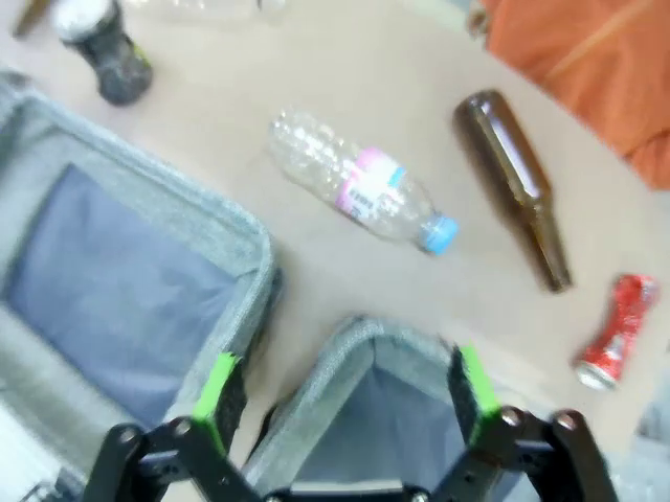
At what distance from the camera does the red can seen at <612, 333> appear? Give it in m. 0.299 meters.
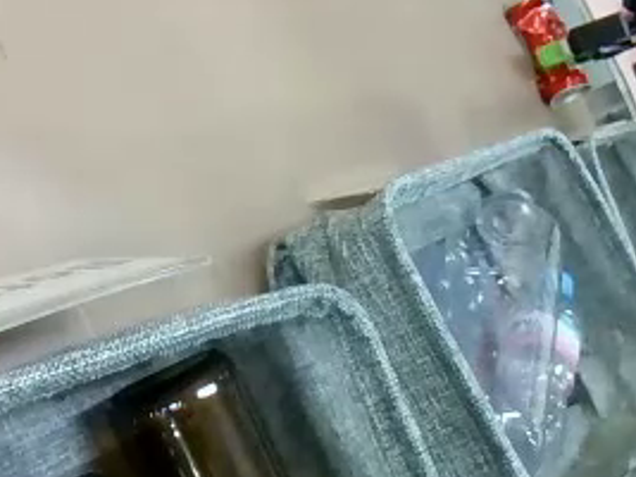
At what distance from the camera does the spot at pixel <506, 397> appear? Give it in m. 0.522 meters.
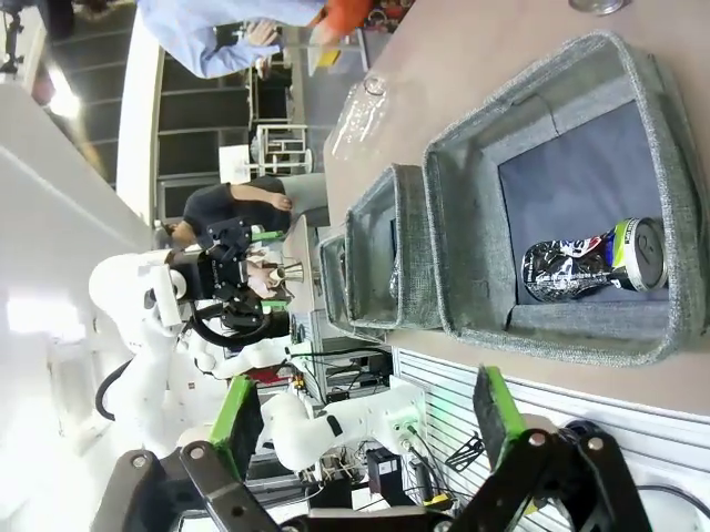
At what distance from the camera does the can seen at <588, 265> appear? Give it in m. 0.274 meters.
